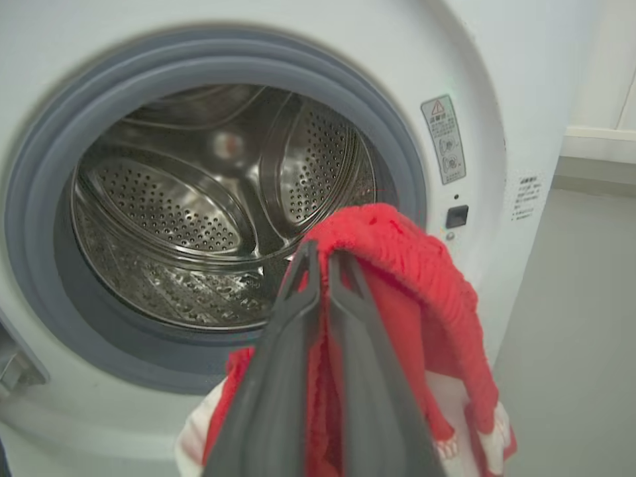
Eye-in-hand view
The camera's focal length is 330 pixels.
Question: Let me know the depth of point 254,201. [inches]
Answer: Close to 26.1 in.

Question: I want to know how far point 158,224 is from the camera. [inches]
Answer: Depth: 25.2 in.

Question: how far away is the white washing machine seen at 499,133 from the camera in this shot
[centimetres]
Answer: About 26.9 cm from the camera.

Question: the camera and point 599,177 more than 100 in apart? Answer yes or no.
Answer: no

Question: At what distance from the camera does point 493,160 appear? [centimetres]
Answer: Estimated at 28.9 cm.

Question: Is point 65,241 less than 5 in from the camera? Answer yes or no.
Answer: no

